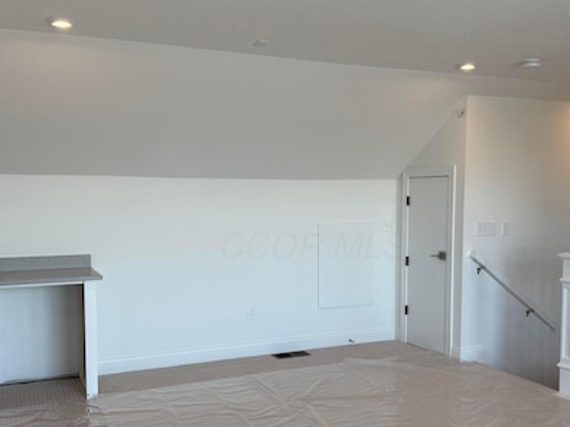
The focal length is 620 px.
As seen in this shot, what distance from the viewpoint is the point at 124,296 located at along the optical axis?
17.2 feet

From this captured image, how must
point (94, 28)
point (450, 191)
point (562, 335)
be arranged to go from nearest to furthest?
point (94, 28), point (562, 335), point (450, 191)

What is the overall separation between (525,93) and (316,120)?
6.46ft

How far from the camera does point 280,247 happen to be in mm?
5812

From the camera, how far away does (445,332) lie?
569 cm

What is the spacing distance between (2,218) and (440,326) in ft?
12.7

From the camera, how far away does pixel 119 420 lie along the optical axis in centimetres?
408

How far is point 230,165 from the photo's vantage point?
215 inches

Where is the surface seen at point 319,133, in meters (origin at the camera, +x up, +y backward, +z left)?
(0.69, -5.41, -0.30)

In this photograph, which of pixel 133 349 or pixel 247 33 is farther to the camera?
pixel 133 349

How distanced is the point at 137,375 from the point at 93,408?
811 mm

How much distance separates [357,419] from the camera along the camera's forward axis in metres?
4.07

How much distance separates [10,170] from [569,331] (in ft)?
14.3

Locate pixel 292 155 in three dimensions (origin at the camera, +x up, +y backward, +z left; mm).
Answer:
(512, -5548, -68)

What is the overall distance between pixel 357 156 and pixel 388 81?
94 centimetres

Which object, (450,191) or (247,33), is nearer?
(247,33)

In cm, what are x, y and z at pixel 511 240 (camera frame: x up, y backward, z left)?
(-25, -578, -213)

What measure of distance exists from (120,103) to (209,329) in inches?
84.0

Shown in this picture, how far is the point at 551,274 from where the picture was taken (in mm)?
6027

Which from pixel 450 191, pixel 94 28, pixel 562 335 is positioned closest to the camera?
pixel 94 28

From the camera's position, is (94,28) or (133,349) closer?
(94,28)

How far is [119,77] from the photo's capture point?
4.36 meters

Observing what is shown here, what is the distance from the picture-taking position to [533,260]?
592 cm
